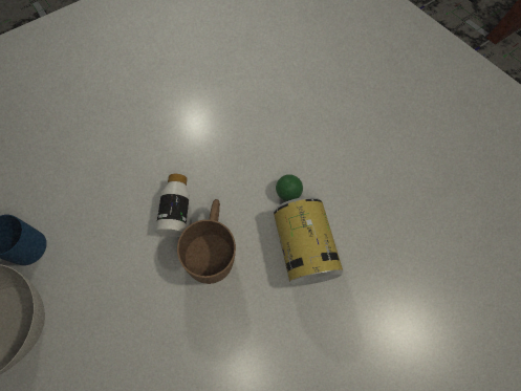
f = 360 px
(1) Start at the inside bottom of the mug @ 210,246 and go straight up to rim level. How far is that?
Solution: 6.0 centimeters.
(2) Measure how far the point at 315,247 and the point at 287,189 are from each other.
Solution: 10.7 centimeters.
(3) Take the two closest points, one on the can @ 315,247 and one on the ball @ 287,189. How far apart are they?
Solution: 1.5 centimeters.
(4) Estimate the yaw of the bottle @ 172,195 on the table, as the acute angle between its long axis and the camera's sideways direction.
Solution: 88 degrees.
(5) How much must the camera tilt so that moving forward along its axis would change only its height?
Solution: 22 degrees.
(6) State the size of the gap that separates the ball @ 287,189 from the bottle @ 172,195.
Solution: 13.7 centimeters.
